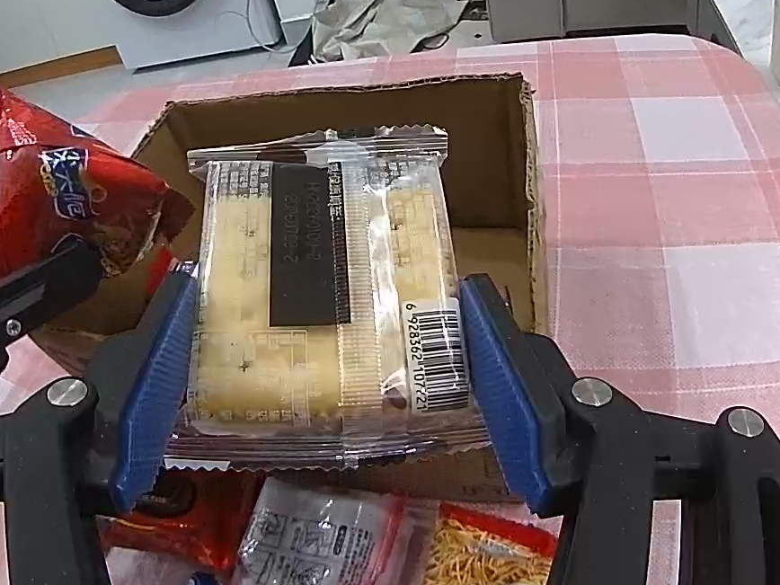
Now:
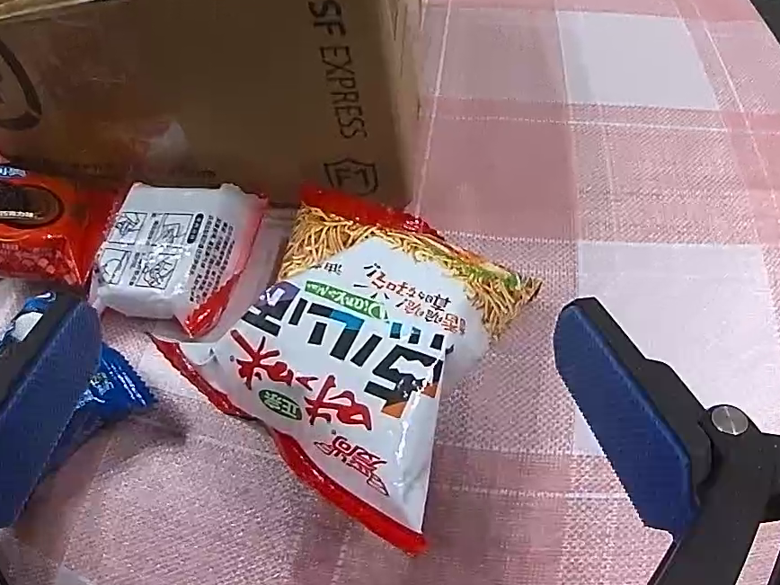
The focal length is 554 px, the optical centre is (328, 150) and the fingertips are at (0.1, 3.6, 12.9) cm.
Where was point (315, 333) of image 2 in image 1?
out of view
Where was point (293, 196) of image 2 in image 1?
[427, 494]
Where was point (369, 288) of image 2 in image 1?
out of view
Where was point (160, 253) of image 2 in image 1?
[307, 560]
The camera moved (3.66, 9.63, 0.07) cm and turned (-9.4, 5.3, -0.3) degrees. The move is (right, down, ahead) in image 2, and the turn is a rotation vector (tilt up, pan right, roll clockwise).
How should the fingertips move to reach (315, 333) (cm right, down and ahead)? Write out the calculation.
In image 1: out of view, so can't triangulate
Depth: about 13.6 cm
Right of the camera: about -0.3 cm
Down from the camera: about 4.7 cm
From the fingertips = (right, down, depth) - fingertips = (-0.3, 4.7, 13.6) - (0.1, 3.6, 12.9) = (-0.4, 1.1, 0.7) cm
Is that point where the fingertips would close? maybe
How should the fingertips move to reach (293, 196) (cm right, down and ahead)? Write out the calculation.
In image 1: (427, 494)
Lens distortion: too large to triangulate
Depth: about 23.0 cm
Right of the camera = (x - centre x) * depth / focal length = (293 - 328) * 23.0 / 554 = -1.5 cm
Down from the camera = (y - centre y) * depth / focal length = (196 - 150) * 23.0 / 554 = 1.9 cm
From the fingertips = (right, down, depth) - fingertips = (-1.5, 1.9, 23.0) - (0.1, 3.6, 12.9) = (-1.6, -1.7, 10.1) cm
Is that point where the fingertips would close? no
